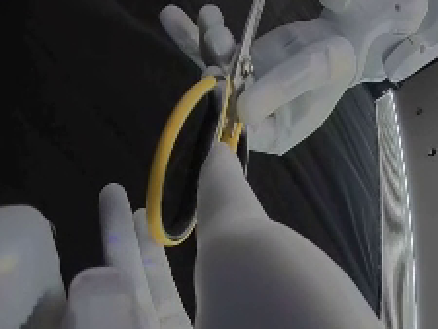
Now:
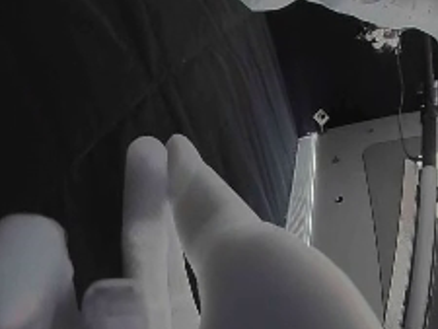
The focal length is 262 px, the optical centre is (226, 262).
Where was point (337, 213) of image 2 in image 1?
[432, 168]
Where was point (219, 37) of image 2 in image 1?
[274, 22]
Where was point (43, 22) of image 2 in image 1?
[102, 56]
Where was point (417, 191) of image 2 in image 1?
out of view
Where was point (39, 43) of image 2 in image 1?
[104, 77]
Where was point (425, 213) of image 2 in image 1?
out of view
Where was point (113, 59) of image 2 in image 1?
[180, 71]
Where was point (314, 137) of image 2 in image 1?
[390, 95]
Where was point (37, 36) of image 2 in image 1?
[100, 70]
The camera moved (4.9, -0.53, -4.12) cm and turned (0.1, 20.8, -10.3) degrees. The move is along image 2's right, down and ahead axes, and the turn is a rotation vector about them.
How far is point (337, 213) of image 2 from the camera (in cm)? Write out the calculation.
Match in image 1: (432, 168)
Lens distortion: too large to triangulate
Estimated depth ≈ 217.2 cm
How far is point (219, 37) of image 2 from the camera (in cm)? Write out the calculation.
Match in image 1: (274, 22)
Lens distortion: too large to triangulate
Estimated depth ≈ 137.2 cm
